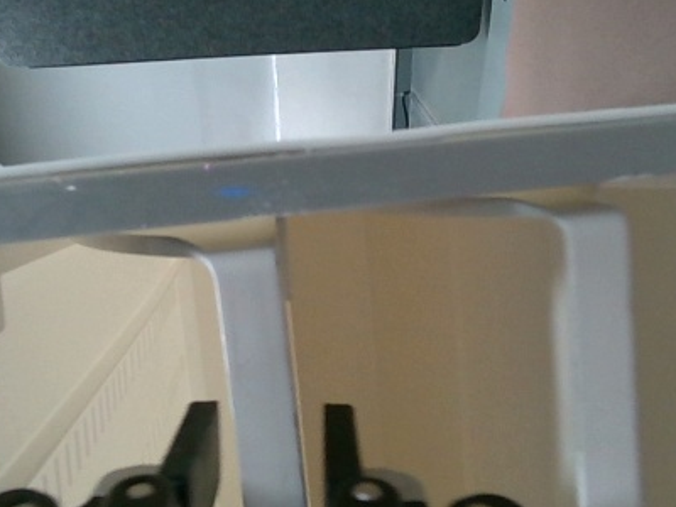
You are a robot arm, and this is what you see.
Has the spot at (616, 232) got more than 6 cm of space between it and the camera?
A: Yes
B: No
A
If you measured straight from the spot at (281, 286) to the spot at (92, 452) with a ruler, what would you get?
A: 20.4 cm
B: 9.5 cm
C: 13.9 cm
C
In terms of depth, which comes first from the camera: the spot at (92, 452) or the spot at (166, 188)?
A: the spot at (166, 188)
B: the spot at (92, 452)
A
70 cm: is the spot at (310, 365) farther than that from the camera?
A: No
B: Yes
A
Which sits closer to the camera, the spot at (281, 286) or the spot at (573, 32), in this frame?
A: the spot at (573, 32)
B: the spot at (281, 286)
B
